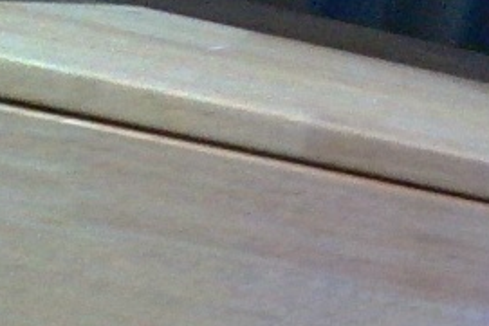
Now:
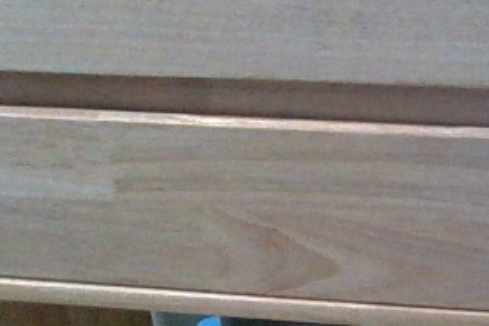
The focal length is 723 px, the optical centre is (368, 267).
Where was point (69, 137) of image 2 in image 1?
out of view
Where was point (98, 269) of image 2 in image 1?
out of view
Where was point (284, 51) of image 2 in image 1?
out of view
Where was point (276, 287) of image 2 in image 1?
out of view
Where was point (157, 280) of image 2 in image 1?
out of view
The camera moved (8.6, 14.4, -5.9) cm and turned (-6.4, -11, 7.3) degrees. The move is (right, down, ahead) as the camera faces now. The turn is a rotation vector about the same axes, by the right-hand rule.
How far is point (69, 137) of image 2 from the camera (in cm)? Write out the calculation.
In image 1: out of view, so can't triangulate
Estimated depth ≈ 46.1 cm
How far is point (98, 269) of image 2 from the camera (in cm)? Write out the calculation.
In image 1: out of view, so can't triangulate
Estimated depth ≈ 51.9 cm
